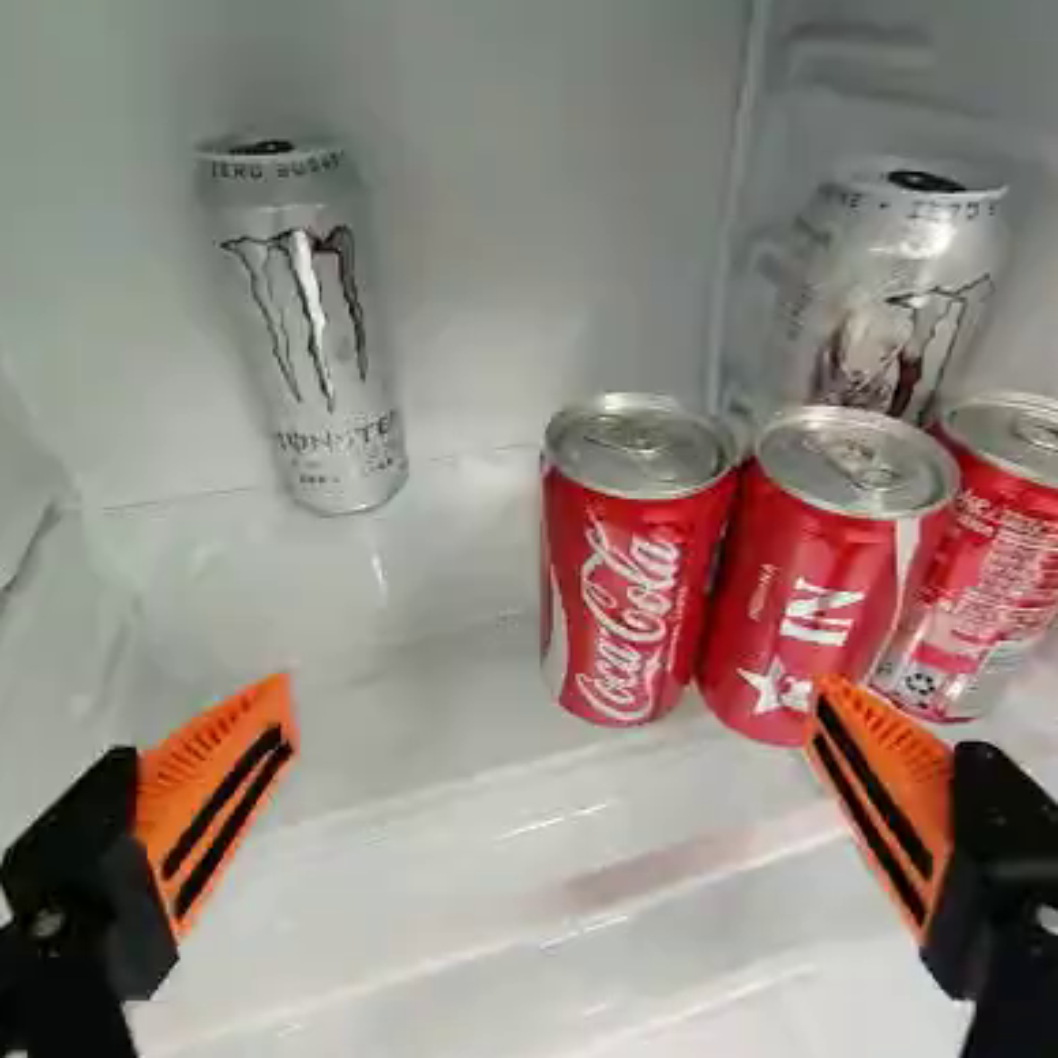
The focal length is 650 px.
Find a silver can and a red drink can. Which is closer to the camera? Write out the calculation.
Silver can: pixel (284, 200), depth ≈ 23.5 cm
Red drink can: pixel (1053, 473), depth ≈ 17.5 cm
Comparison: 17.5 < 23.5
Closer to the camera: red drink can
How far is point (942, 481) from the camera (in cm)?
17.1
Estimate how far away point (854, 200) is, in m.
0.199
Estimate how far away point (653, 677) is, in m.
0.214
